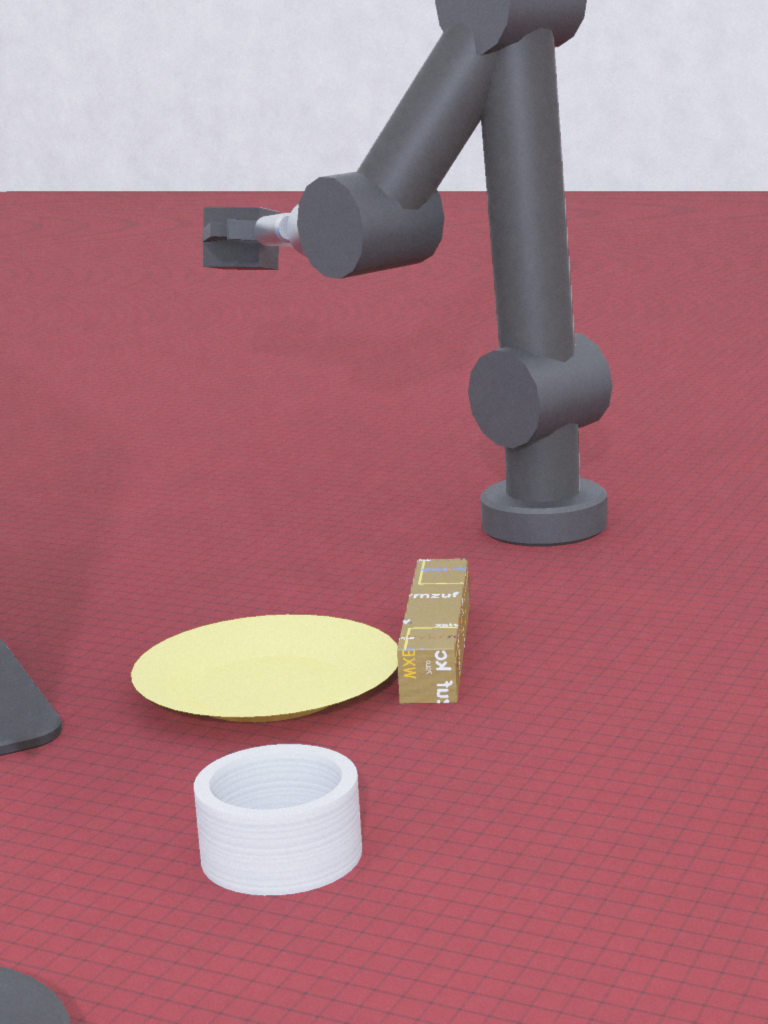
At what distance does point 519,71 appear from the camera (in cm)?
141.6

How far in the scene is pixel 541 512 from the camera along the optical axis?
1491 millimetres

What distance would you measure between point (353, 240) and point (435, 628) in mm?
387

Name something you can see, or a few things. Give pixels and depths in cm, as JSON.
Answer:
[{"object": "plate", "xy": [265, 667], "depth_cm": 125.7}]

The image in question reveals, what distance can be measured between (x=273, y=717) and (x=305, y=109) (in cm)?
331.9

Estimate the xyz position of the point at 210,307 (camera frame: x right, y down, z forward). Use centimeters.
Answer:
(-28.0, -33.1, 277.0)

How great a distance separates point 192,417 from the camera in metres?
2.043

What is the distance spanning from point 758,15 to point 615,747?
9.741 ft

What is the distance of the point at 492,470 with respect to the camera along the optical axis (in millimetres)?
1747

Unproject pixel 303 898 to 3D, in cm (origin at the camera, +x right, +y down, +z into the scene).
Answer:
(-4.4, 21.2, 94.0)

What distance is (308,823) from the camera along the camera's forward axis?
938 mm

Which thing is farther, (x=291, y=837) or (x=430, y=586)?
(x=430, y=586)

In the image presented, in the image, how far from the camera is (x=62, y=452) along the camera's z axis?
1.916 metres

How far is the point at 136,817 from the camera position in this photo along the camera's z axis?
1.045 m

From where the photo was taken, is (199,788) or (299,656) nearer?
(199,788)

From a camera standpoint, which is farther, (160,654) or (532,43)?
(532,43)

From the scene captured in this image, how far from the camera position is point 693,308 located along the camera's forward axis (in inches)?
99.64

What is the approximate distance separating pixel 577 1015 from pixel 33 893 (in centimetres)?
32.4
